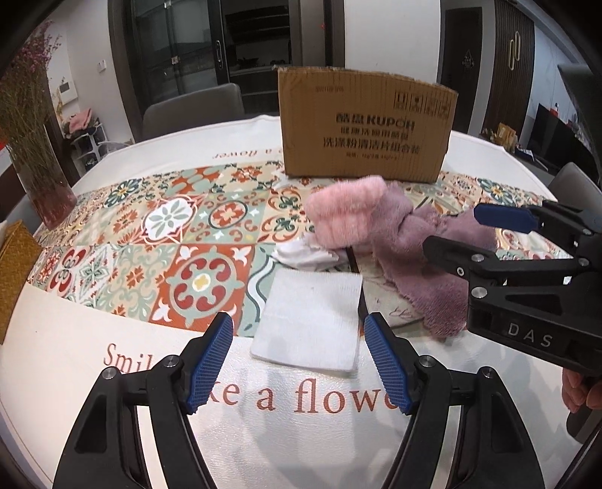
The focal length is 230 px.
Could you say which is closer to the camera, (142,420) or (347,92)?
(142,420)

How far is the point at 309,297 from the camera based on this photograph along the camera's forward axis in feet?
0.61

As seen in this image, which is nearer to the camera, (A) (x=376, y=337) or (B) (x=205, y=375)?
(B) (x=205, y=375)

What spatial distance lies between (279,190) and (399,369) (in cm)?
26.6

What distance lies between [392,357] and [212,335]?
0.07 meters

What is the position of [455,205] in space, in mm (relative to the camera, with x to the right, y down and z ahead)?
(223, -71, 269)

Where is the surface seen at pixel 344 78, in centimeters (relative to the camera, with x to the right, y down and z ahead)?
(5.1, -19.9, 19.9)

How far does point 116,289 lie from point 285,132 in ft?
0.90

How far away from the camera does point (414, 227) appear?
154mm

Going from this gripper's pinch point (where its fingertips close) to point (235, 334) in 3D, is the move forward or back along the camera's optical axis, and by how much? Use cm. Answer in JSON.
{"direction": "forward", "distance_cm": 4.0}

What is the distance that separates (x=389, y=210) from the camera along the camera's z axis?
0.532 ft

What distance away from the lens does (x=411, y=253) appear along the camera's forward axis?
0.507 feet

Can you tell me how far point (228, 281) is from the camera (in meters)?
0.20

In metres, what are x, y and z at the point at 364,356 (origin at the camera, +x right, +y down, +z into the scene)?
(0.049, 0.074, 0.154)

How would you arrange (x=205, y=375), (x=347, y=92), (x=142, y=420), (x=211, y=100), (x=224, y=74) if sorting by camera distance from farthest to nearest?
1. (x=224, y=74)
2. (x=211, y=100)
3. (x=347, y=92)
4. (x=142, y=420)
5. (x=205, y=375)

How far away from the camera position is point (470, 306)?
0.231ft

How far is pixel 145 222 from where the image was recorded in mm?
271

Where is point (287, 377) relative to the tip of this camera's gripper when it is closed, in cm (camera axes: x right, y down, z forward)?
(-0.7, 5.1, 1.7)

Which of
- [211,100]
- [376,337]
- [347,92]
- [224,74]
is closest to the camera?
[376,337]

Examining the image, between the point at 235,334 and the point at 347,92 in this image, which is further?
the point at 347,92

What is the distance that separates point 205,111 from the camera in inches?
22.60

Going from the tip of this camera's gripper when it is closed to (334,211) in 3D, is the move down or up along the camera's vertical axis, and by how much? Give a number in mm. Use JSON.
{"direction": "up", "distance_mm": 69}

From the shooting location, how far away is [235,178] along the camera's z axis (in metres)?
0.33

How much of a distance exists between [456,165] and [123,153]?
920 millimetres

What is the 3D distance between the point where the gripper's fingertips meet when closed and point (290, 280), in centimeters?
6.9

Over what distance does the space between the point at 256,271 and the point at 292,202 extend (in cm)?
10.9

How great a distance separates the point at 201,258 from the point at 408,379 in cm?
21.5
